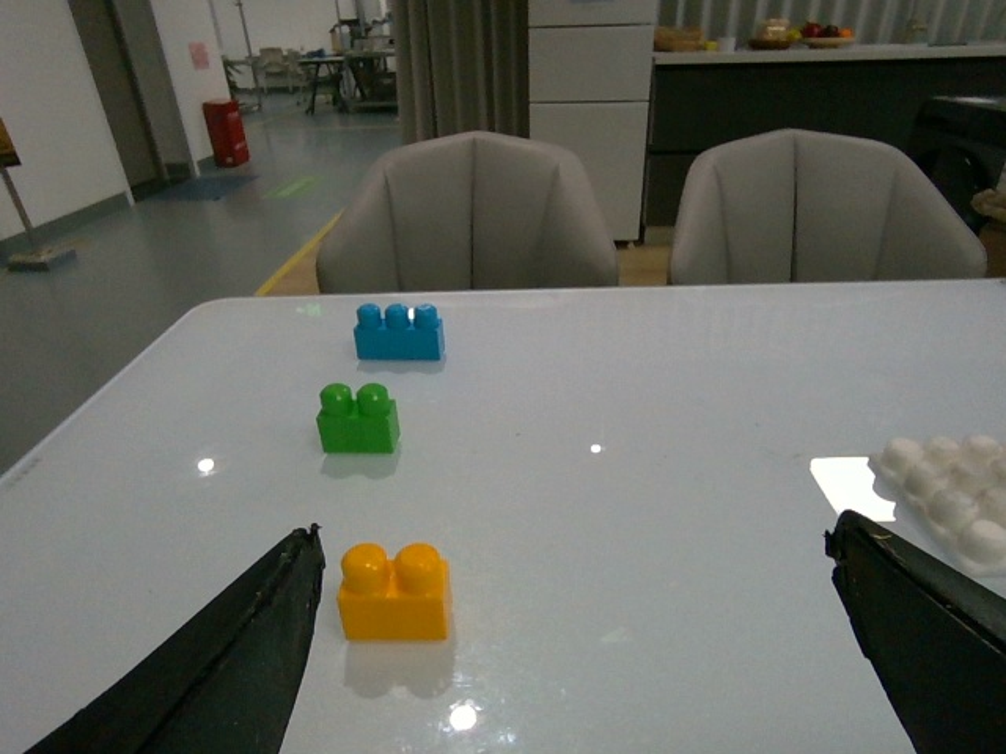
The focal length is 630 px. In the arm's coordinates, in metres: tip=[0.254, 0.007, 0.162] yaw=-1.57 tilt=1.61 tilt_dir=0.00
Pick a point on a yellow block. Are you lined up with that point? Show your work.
Yellow block: at (395, 591)
Going straight down, the gripper lands: below the picture
Error right in the picture ≈ -0.066 m
Error up in the picture ≈ 0.187 m
Picture right, in the arm's axes = (cos(yaw), sin(yaw)) = (cos(-1.57), sin(-1.57)) = (0.001, -1.000)
Picture up, in the arm's axes = (-sin(yaw), cos(yaw)) = (1.000, 0.001)
Move = error right × picture right + error up × picture up = -0.066 × (0.001, -1.000) + 0.187 × (1.000, 0.001) = (0.187, 0.066) m
New position = tip + move = (0.254, 0.007) + (0.187, 0.066) = (0.441, 0.073) m
Distance to move = √(0.187² + 0.066²) = 0.198 m
Lined up (within 0.02 m)? 0.198 ≥ 0.02, so no
